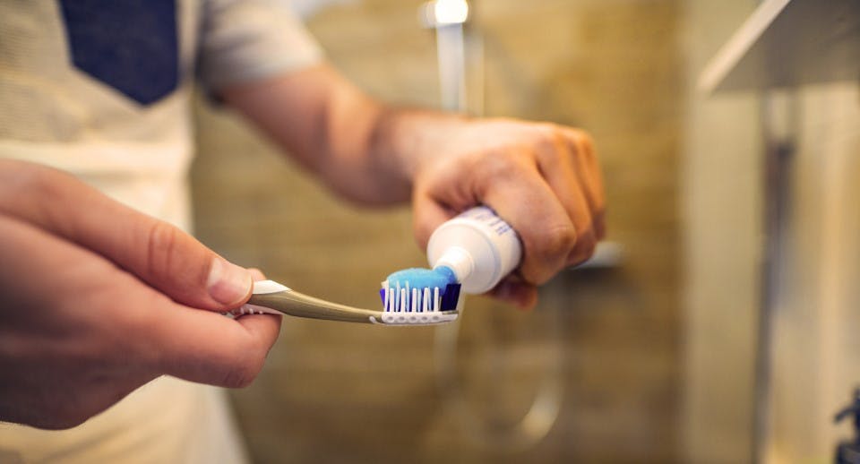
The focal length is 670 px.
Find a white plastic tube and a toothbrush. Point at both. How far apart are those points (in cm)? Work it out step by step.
White plastic tube: at (476, 249), depth ≈ 28.9 cm
Toothbrush: at (343, 313), depth ≈ 25.5 cm
Difference across the image ≈ 5.8 cm
Depth difference = 28.9 - 25.5 = 3.4 cm
Straight-line distance = √(difference across the image² + depth difference²) = √(5.8² + 3.4²) = 6.7 cm
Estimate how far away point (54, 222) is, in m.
0.191
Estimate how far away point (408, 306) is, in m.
0.269
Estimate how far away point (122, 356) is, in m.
0.200
